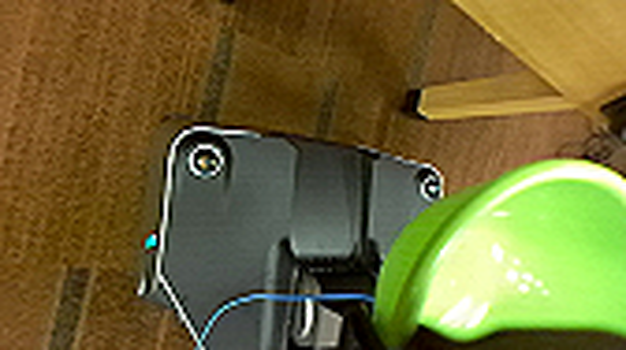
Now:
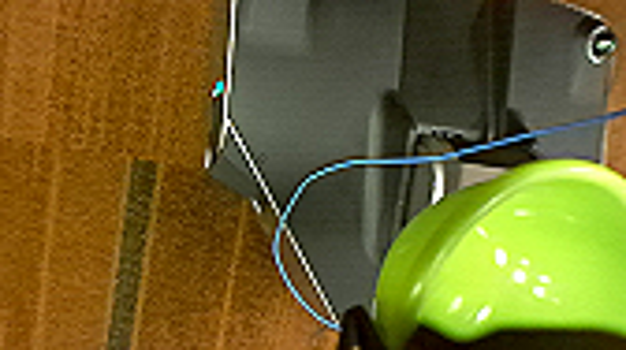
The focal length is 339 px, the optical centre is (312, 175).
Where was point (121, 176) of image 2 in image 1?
[54, 283]
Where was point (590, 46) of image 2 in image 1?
[423, 190]
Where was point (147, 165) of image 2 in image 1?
[80, 272]
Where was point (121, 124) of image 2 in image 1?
[58, 239]
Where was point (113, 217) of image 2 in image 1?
[44, 319]
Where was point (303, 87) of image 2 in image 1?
[218, 243]
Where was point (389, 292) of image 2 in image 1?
on the gripper
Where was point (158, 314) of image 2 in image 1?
out of view
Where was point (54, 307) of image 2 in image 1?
out of view
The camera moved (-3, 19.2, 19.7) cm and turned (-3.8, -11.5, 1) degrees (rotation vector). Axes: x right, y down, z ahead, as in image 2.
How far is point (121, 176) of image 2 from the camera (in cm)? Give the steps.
Same point in image 1: (54, 283)
Lens distortion: small
With the camera's turn undone = (54, 283) rotated by (3.8, 11.5, -1) degrees = (153, 251)
Disparity in y = 251 − 176 = 75 px
Pixels from centre = 251 − 175 = 76 px
Depth = (focal length × move down − pixels from centre × move ahead) / disparity = (339 × 19.2 − 76 × 19.7) / 75 = (6508.8 − 1497.2) / 75 = 5011.6 / 75 = 66.8 cm
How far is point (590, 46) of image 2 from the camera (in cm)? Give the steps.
Same point in image 1: (423, 190)
Lens distortion: small
With the camera's turn undone = (423, 190) rotated by (3.8, 11.5, -1) degrees = (505, 165)
Disparity in y = 165 − 46 = 119 px
Pixels from centre = 165 − 175 = -10 px
Depth = (focal length × move down − pixels from centre × move ahead) / disparity = (339 × 19.2 − (-10) × 19.7) / 119 = (6508.8 − (-197)) / 119 = 6705.8 / 119 = 56.4 cm
